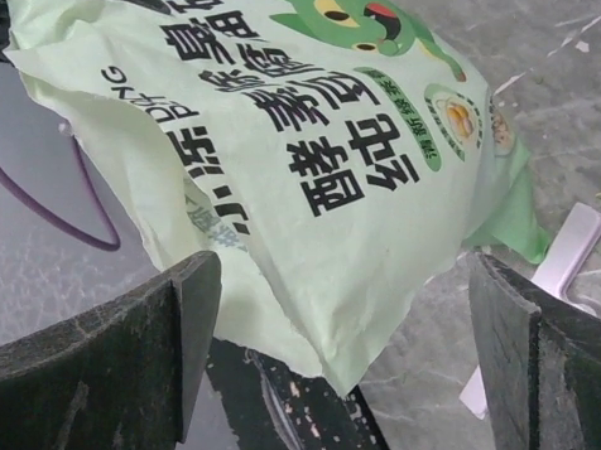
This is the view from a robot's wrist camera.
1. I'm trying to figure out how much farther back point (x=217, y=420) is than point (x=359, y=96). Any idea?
26.7 cm
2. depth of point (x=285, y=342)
16.4 cm
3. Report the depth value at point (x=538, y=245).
33.2 cm
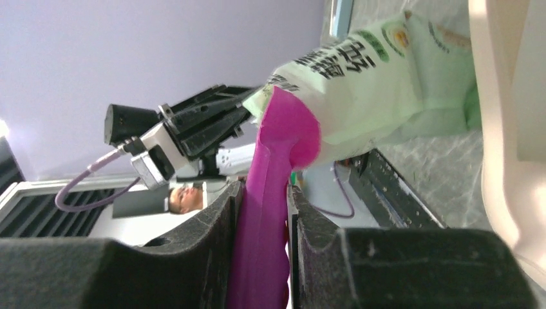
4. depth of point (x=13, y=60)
69.7 cm
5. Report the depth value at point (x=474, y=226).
32.7 cm
